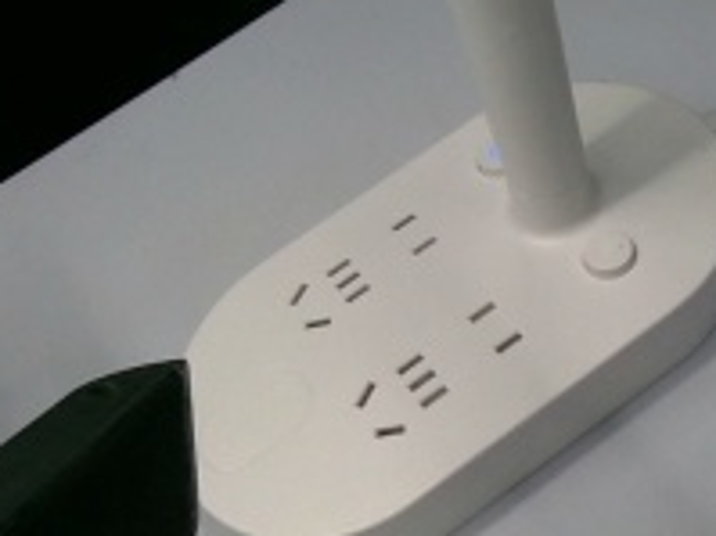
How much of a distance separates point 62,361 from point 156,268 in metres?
0.050

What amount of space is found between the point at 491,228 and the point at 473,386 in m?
0.052

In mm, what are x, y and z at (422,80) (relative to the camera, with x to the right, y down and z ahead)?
(28, -77, 331)

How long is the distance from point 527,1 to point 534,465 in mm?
119

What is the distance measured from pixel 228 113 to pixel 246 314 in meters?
0.149

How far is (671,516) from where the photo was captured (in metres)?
0.190

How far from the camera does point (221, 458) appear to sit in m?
0.218

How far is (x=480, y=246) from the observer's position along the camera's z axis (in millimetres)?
227

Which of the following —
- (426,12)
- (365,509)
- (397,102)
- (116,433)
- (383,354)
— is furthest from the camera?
(426,12)

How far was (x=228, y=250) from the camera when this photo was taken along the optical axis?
314 millimetres

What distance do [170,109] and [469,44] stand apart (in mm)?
238

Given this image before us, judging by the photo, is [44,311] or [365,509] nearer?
[365,509]

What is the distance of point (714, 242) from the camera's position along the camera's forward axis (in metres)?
0.199

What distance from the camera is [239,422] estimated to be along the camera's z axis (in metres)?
0.223

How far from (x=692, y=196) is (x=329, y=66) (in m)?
0.195

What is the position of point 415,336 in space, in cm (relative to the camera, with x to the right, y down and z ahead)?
(1.6, 1.9, 21.7)

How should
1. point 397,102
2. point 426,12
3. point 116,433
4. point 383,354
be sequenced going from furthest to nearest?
point 426,12 → point 397,102 → point 383,354 → point 116,433

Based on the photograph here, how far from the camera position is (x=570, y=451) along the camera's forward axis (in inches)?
8.34

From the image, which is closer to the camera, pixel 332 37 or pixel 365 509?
pixel 365 509

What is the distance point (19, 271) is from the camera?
354mm

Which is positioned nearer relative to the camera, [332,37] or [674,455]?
[674,455]

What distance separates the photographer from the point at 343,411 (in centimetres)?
21.2

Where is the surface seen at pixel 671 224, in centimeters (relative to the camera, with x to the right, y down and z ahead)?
(8.6, -1.2, 20.7)
